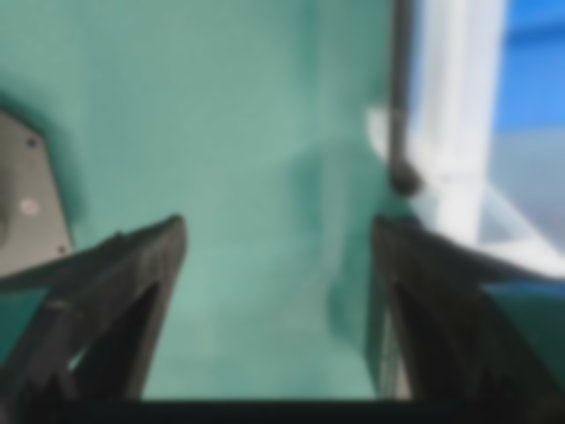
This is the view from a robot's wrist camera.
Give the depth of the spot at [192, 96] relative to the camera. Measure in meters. 0.360
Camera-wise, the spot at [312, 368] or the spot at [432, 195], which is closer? spot at [432, 195]
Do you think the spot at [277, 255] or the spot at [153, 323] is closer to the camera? spot at [153, 323]
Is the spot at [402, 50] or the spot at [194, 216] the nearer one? spot at [402, 50]
